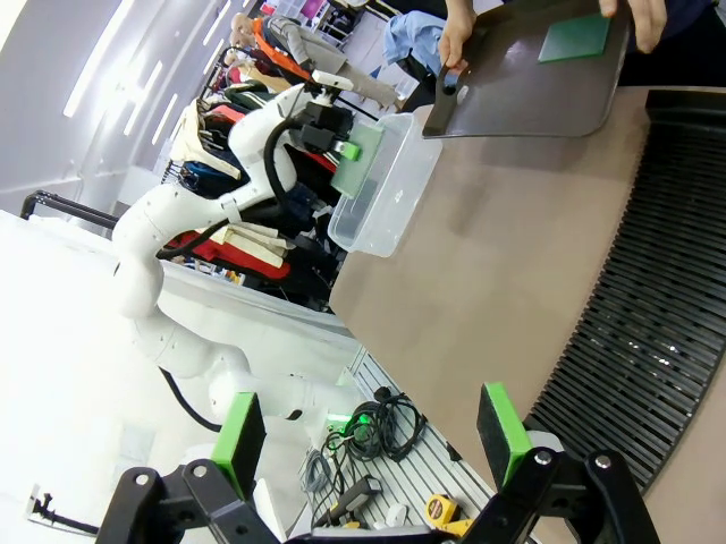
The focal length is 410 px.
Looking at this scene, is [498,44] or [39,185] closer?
[498,44]

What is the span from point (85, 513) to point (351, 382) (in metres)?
2.238

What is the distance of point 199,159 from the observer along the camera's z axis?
178.5 cm

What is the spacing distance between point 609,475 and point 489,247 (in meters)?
0.585

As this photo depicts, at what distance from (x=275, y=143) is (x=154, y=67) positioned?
4905 millimetres

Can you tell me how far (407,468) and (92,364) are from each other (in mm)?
1723

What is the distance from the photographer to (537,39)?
0.496 m

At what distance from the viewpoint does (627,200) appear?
414mm

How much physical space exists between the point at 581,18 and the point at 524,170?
0.881 ft

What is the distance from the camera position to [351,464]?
945mm

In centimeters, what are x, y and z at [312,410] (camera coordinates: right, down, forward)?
(-12.9, 33.0, 99.7)

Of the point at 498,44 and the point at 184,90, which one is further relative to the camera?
the point at 184,90

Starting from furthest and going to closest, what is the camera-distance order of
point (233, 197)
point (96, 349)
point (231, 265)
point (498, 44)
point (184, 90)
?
point (184, 90) → point (231, 265) → point (96, 349) → point (233, 197) → point (498, 44)

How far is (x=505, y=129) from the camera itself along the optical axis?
51.3cm

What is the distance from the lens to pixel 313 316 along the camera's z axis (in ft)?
7.874

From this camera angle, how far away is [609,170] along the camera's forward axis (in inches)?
18.31

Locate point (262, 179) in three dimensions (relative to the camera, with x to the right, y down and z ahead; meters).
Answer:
(-0.198, -0.198, 0.770)

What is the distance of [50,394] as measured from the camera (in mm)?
1653

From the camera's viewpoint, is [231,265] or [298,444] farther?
[231,265]

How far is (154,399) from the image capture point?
6.184 feet

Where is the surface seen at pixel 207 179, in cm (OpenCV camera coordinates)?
(-77.8, -50.2, 189.3)

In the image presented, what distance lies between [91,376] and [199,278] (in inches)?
31.83

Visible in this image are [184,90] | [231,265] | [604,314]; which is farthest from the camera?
[184,90]
